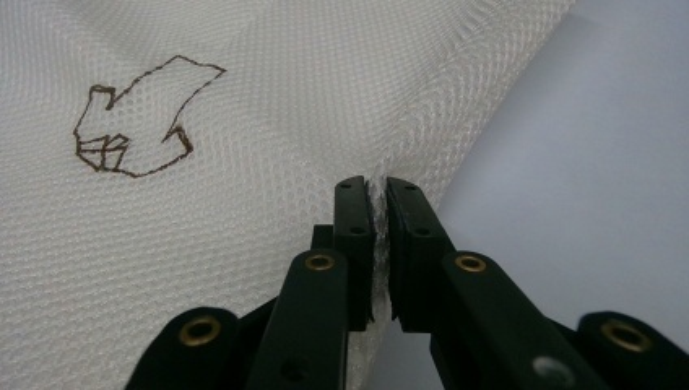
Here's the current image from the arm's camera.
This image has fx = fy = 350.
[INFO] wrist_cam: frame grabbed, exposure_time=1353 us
### Which is closer to the camera if you compare the surface at (x=70, y=260) and the surface at (x=556, y=353)?
surface at (x=556, y=353)

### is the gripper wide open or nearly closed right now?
nearly closed

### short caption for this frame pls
Black gripper pinching white mesh cloth

### Along the viewing direction, how far away is the emblem seen at (x=135, y=122) in centimeters? Just the number.
16.3

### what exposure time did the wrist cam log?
The wrist cam logged an exposure time of 1353 us.

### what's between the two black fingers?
a fold of white mesh fabric

